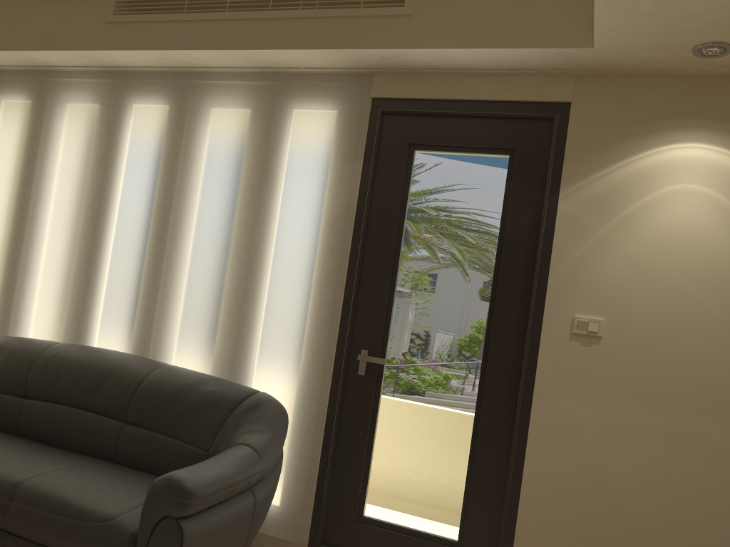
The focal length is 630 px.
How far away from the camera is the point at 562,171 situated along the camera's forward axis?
2.99 metres

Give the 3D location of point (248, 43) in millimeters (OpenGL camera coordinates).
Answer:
(-606, 1195, -3286)

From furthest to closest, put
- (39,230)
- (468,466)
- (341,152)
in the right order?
(39,230) > (341,152) > (468,466)

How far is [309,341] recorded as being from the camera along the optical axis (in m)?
3.33

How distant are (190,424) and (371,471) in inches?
36.8

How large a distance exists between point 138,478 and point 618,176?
258cm

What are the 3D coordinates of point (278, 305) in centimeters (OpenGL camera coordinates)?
(-47, -17, -341)

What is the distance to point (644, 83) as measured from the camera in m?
2.90

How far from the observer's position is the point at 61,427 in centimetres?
326

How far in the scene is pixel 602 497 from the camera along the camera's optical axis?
2805 millimetres

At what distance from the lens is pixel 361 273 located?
331cm

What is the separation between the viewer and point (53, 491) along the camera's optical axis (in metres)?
2.57

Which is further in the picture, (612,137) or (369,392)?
(369,392)

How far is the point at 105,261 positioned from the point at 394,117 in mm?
1953

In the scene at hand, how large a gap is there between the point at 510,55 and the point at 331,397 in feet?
6.17

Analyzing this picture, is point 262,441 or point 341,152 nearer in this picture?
point 262,441

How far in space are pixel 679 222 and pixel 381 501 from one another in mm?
1943

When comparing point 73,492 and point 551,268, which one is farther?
point 551,268

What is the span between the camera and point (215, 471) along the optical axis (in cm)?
253

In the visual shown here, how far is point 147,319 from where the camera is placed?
369 cm

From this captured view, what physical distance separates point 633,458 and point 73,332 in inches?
125

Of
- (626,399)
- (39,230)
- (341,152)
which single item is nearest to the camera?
(626,399)

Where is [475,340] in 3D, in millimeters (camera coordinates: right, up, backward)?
(542, -331, -3110)
